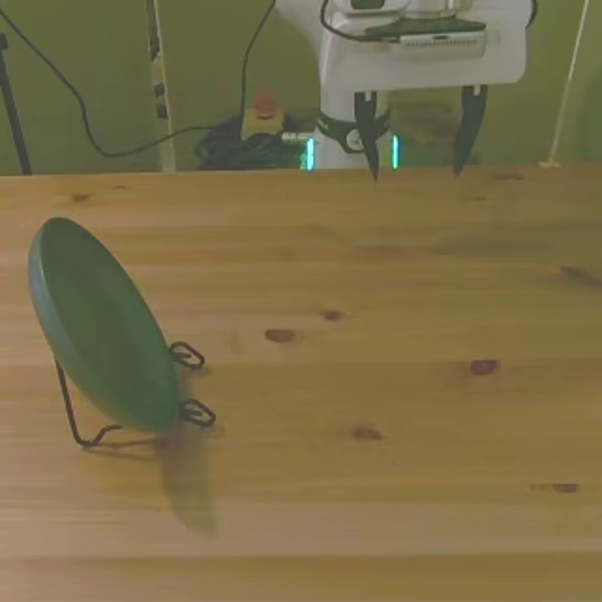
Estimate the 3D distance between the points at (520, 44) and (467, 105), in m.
0.075
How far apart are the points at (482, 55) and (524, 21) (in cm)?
4.6
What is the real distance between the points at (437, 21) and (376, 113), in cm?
10.7
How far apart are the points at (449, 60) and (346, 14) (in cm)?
11.4
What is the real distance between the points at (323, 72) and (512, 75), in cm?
18.3
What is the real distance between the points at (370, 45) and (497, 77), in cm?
12.9
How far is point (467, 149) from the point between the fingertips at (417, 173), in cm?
5.7
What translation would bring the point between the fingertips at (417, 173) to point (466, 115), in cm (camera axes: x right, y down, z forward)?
3.9, -5.5, -4.1
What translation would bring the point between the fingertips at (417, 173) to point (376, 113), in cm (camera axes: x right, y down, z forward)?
-5.1, -5.7, -4.2
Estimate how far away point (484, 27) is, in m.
0.682
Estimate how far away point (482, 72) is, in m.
0.702
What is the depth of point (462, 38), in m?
0.690
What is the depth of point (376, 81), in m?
0.707
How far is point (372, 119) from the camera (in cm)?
73.2
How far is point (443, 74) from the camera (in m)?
0.703
